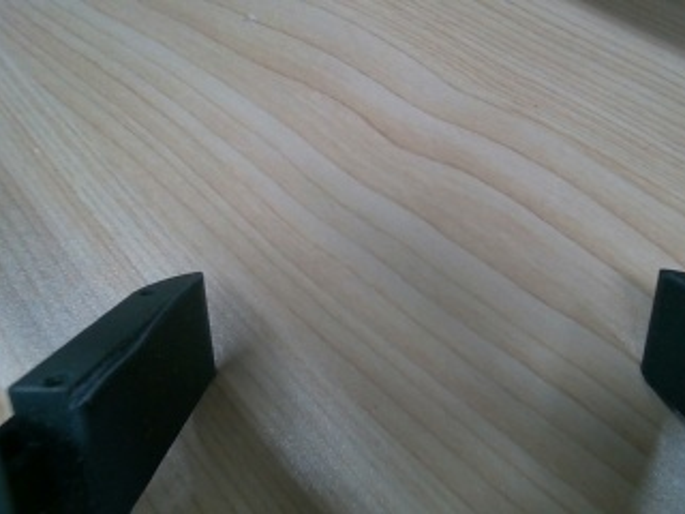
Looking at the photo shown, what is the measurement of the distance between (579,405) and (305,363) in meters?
0.056

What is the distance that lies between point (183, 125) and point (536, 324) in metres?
0.103

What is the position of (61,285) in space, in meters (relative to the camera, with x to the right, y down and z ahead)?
(-0.062, 0.006, 0.108)

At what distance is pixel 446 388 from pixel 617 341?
38 millimetres

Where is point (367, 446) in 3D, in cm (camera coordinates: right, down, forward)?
(0.5, 3.6, 8.8)

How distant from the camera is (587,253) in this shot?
10.4 centimetres

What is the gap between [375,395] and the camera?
0.092 meters

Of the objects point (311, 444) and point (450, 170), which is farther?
point (450, 170)

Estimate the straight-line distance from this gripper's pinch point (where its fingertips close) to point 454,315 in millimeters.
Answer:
15

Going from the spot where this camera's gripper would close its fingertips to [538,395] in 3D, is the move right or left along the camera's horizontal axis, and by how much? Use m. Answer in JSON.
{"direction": "right", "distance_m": 0.021}

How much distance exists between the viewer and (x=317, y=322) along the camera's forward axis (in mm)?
100

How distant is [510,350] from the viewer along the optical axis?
0.311 feet

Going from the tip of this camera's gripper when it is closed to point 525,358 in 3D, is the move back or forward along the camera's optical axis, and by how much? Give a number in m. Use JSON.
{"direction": "back", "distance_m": 0.018}

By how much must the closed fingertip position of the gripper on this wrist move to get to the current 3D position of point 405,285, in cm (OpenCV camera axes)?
(-0.4, 0.0, -0.8)

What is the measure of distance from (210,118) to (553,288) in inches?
3.87

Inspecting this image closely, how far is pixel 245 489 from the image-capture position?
8.6 cm

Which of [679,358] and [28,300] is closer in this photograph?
[679,358]

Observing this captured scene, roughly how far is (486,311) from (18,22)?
166 mm

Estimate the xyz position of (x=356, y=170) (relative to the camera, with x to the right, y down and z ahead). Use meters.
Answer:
(0.004, -0.022, 0.119)

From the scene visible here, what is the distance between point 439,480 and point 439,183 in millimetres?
68

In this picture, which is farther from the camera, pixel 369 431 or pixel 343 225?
pixel 343 225

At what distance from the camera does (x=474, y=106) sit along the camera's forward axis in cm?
12.7

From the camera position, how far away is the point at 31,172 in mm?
124

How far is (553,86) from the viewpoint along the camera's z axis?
0.128 m

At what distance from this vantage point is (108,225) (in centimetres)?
11.5
